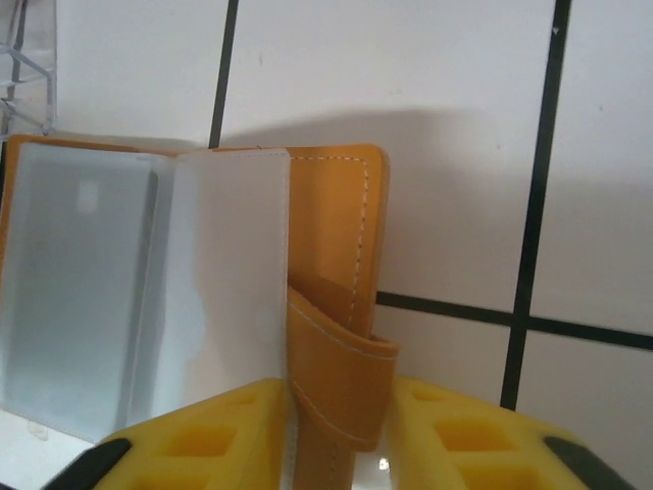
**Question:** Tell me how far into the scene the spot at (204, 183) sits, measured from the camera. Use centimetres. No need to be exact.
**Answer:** around 11 centimetres

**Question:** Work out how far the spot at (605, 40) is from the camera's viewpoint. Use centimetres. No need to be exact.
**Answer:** around 10 centimetres

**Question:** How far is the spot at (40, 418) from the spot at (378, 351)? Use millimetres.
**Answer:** around 134 millimetres

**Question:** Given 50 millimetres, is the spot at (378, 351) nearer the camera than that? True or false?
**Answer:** false

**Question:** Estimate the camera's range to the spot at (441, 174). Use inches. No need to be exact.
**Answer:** around 4 inches

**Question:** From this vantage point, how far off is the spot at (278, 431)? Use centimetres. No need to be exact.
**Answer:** around 8 centimetres

